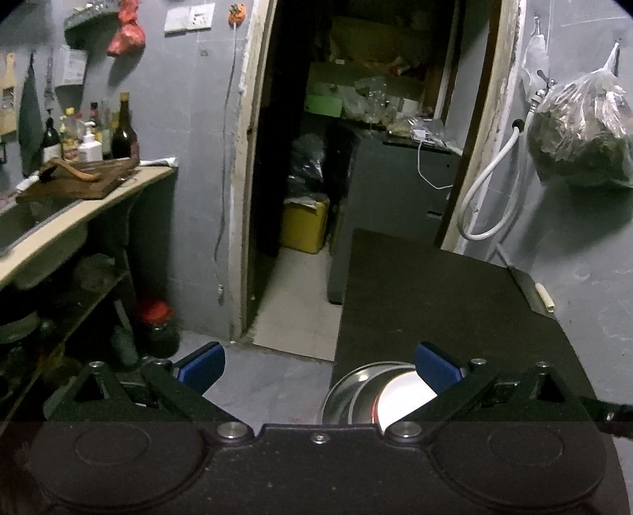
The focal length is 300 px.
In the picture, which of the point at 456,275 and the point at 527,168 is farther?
the point at 527,168

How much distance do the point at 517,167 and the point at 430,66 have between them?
4.526 feet

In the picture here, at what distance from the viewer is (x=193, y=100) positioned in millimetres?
745

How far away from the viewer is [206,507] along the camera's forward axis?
0.04 metres

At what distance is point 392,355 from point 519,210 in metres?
0.67

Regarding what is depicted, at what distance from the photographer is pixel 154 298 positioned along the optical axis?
111.1 cm

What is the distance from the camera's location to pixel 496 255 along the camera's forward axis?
2.640 ft

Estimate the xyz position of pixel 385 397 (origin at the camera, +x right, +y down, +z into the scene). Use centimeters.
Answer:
(5.4, 10.7, 22.8)

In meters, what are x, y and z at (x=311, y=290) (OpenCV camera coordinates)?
(-0.049, 0.117, 1.661)

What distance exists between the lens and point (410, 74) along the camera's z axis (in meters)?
1.62

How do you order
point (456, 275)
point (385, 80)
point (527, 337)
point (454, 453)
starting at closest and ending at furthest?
point (454, 453) < point (527, 337) < point (456, 275) < point (385, 80)

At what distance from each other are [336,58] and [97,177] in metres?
1.69

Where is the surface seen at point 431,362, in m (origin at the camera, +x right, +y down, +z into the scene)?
(0.049, 0.041, 0.121)

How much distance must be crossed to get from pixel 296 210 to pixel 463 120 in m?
1.11

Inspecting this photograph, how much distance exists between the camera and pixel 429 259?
1.960 feet

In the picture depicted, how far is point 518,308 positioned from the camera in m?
0.50

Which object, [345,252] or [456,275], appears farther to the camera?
[345,252]

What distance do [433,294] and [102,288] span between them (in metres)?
1.02

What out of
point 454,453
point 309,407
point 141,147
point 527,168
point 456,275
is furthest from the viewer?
point 309,407

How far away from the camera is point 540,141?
16.35 inches

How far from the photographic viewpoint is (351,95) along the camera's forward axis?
176.4 centimetres

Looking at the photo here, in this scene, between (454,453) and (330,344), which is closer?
(454,453)

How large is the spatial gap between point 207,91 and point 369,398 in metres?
0.90
